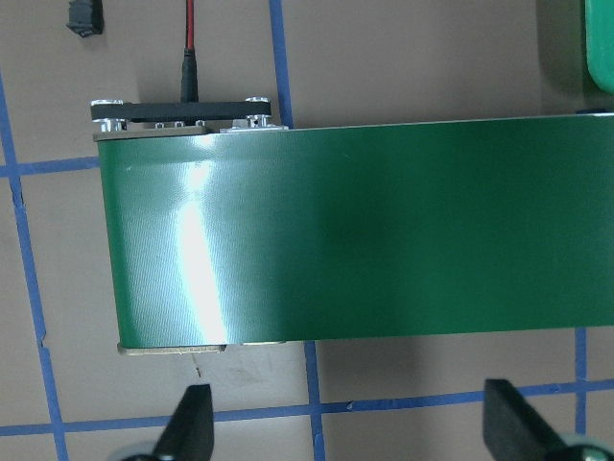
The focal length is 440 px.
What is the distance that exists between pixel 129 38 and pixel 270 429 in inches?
14.30

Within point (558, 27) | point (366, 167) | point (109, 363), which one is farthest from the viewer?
point (109, 363)

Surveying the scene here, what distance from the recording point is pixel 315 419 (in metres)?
0.409

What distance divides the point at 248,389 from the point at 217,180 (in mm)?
205

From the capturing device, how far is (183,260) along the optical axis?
31.7 centimetres

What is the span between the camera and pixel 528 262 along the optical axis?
315 millimetres

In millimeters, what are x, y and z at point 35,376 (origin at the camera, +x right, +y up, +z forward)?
(-254, -136, 407)

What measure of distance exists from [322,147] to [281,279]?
0.322 ft

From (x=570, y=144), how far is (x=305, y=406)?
305mm

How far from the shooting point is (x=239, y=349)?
401 millimetres

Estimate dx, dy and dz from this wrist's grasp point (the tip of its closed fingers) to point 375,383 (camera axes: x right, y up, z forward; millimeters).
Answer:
(47, -82, 243)

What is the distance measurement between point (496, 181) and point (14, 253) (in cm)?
40.3

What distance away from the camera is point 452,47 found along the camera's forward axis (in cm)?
36.3

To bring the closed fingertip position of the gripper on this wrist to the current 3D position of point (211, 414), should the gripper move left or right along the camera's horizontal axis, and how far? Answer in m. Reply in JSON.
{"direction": "left", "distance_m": 0.045}

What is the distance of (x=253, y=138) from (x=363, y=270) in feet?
0.394

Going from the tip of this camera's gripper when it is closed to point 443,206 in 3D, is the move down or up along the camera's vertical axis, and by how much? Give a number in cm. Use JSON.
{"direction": "up", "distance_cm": 7.5}

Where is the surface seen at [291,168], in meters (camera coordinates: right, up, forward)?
(-0.014, 0.042, 0.309)

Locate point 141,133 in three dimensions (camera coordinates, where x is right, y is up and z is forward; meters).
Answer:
(-0.116, 0.066, 0.305)

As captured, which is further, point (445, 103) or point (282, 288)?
point (445, 103)

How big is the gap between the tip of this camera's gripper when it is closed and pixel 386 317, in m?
0.165

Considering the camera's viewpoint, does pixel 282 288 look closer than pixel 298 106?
Yes

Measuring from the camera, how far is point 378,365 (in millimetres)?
401

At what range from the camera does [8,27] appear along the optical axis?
1.198 ft

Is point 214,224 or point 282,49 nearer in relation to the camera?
point 214,224

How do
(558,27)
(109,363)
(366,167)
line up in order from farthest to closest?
(109,363)
(558,27)
(366,167)

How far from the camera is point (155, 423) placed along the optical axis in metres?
0.412

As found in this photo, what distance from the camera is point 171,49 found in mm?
366
